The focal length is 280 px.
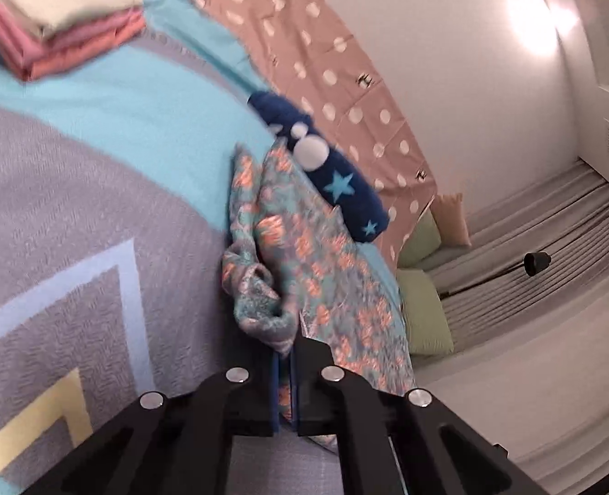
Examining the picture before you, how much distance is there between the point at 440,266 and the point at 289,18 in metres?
1.642

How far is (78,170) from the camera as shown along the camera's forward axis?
0.110 metres

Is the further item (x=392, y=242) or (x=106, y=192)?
(x=392, y=242)

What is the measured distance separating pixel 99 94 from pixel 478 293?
1781 millimetres

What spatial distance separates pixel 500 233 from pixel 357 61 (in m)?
1.386

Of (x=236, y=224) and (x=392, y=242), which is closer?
(x=236, y=224)

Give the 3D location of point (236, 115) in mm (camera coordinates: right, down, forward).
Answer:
(-80, -159, 304)

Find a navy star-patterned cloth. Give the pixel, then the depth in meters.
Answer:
(325, 166), 0.484 meters

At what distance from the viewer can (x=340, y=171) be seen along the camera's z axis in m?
0.490

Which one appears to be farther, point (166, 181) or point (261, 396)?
point (166, 181)

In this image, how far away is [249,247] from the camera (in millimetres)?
157

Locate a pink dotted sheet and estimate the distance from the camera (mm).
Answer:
[325,66], 972 mm

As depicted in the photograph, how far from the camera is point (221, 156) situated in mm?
221

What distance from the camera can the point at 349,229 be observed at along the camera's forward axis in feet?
1.680

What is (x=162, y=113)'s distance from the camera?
7.73 inches

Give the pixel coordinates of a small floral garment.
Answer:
(325, 271)

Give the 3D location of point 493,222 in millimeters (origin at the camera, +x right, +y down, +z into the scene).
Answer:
(1324, -170, 1629)

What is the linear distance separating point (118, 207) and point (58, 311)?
0.065 metres

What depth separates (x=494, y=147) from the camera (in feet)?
4.611

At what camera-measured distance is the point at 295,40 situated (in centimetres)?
85.4
